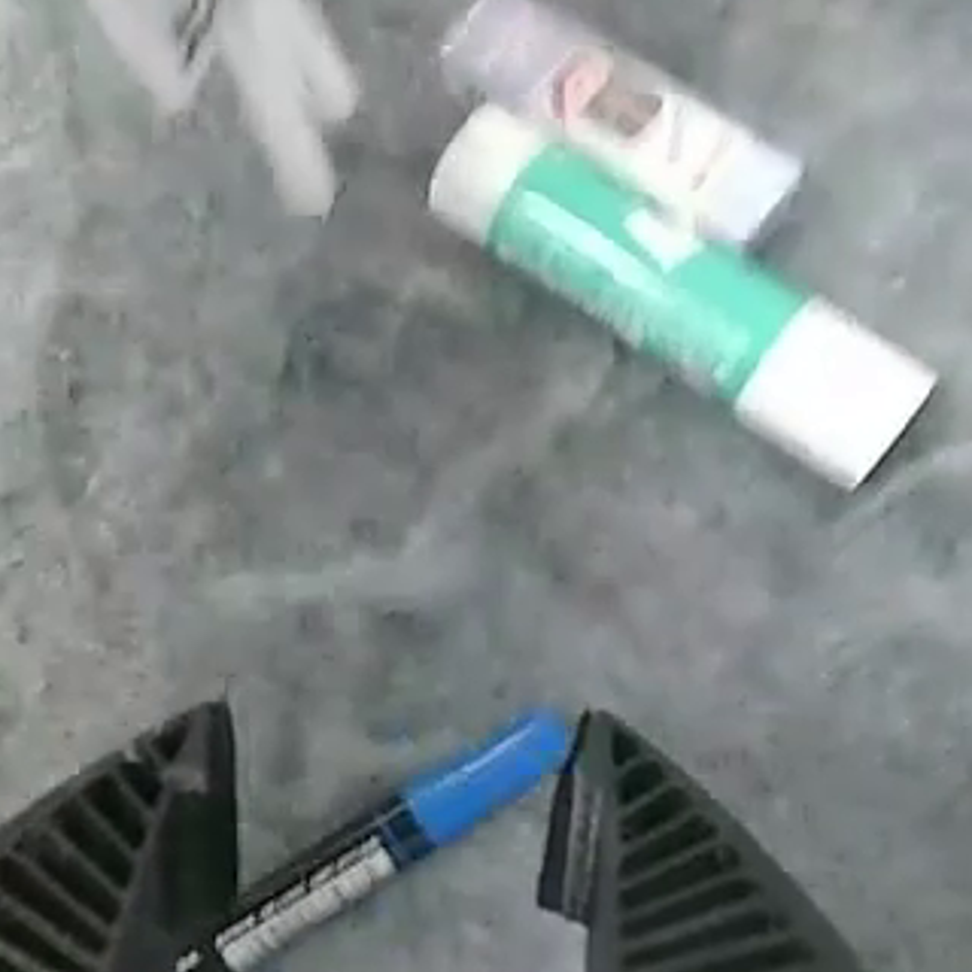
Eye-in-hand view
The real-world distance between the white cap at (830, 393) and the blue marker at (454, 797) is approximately 3.2 in.
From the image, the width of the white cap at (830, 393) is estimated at 0.8 in.
